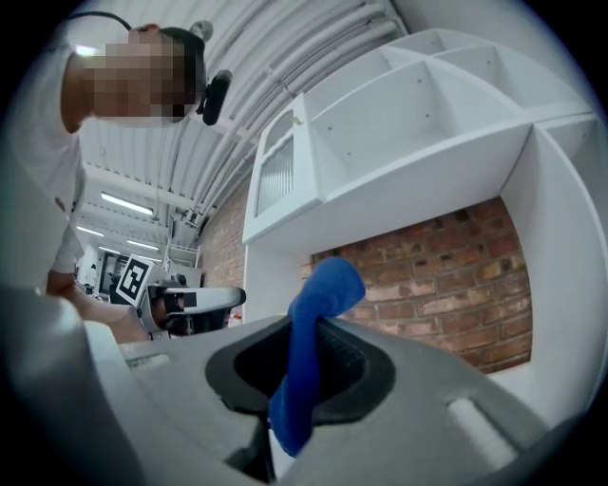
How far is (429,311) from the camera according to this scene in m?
0.308

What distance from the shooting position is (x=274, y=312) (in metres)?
0.433

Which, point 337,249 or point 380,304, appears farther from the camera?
point 337,249

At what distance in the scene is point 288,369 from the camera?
0.087m

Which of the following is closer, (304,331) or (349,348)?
(349,348)

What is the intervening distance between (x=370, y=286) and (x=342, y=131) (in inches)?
20.91

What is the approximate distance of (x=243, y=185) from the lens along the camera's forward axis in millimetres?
1704

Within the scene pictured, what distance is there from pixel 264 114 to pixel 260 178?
3.646 ft

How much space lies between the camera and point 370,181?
0.206 meters

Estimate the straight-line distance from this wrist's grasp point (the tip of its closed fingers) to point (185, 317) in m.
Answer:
0.181

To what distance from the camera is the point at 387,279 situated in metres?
0.420

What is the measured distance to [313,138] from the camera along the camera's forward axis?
331 millimetres

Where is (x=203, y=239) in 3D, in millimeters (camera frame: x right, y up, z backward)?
(-2180, 57, -2745)

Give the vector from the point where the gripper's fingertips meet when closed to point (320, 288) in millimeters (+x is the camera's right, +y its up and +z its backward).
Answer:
(20, 17, -2)

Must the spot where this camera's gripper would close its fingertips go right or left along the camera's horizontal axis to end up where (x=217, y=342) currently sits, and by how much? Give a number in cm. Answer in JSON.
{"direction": "left", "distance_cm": 3.6}

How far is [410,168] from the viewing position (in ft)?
0.571

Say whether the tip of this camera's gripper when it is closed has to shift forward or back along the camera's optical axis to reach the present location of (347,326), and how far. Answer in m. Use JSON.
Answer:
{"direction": "back", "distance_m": 0.023}

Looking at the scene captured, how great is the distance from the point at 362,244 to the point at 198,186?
3083mm

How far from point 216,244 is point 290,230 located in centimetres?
198.3

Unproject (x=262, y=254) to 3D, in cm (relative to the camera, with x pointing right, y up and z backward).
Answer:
(-13.8, -4.2, -46.4)

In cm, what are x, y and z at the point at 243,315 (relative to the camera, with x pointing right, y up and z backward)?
(-17.0, -20.6, -36.1)

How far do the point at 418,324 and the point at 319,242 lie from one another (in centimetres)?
39.4

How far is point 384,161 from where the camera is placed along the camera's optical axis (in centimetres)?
43.9

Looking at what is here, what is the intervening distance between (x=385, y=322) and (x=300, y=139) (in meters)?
0.604

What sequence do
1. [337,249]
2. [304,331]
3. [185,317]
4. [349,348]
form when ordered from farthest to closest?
[337,249]
[185,317]
[304,331]
[349,348]

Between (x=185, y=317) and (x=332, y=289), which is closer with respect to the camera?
(x=332, y=289)

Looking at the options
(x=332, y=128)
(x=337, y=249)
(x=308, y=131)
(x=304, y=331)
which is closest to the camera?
(x=304, y=331)
